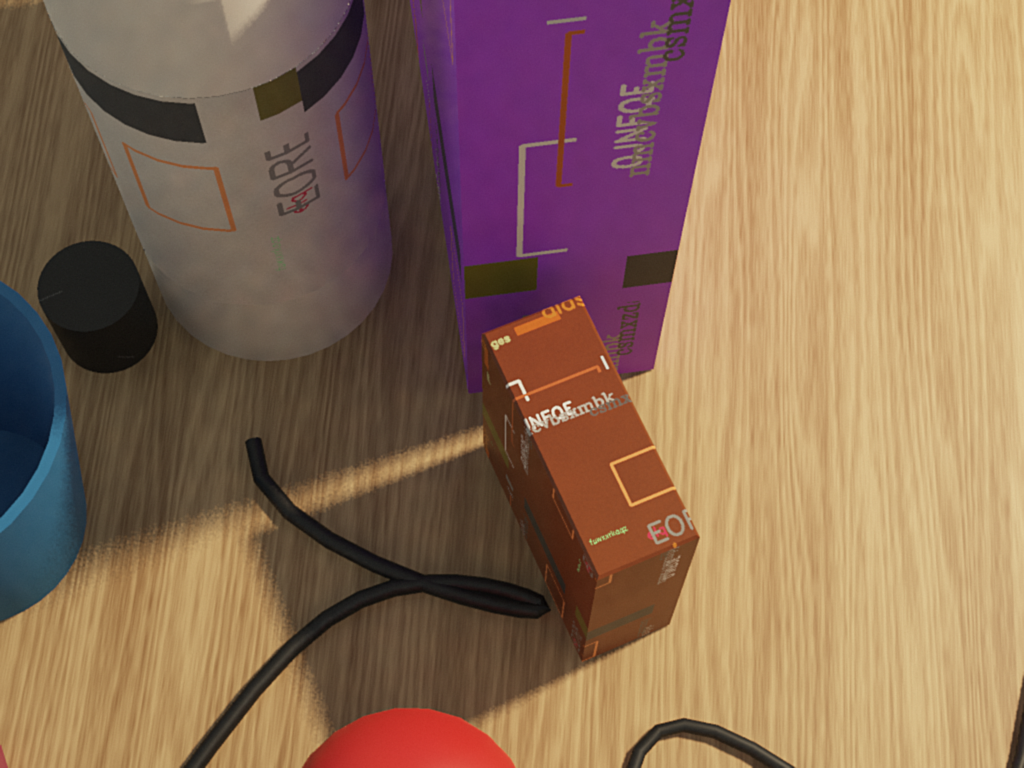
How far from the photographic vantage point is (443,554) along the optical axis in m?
0.51

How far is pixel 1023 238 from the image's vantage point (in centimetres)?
55.6

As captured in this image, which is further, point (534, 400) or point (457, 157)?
point (534, 400)

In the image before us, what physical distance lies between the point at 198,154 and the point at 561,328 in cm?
10.3

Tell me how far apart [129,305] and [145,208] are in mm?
54

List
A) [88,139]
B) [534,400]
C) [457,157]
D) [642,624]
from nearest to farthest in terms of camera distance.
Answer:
[457,157] < [534,400] < [642,624] < [88,139]

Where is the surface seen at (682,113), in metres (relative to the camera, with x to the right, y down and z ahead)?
(0.040, -0.063, 0.399)

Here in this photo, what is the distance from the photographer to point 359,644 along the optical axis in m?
0.50

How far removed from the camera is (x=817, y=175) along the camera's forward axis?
0.56m

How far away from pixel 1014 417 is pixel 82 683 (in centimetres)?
29.2

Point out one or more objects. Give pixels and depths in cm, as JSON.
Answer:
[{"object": "box", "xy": [583, 478], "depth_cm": 43.4}]

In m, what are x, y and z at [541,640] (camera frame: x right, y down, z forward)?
(0.009, 0.075, 0.502)

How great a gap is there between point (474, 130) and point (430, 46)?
9.5 centimetres

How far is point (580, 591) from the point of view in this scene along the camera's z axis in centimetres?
45.4

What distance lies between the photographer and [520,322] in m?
0.45

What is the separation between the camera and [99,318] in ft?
1.67

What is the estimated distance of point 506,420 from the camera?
46.4cm

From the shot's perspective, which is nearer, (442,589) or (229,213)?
(229,213)
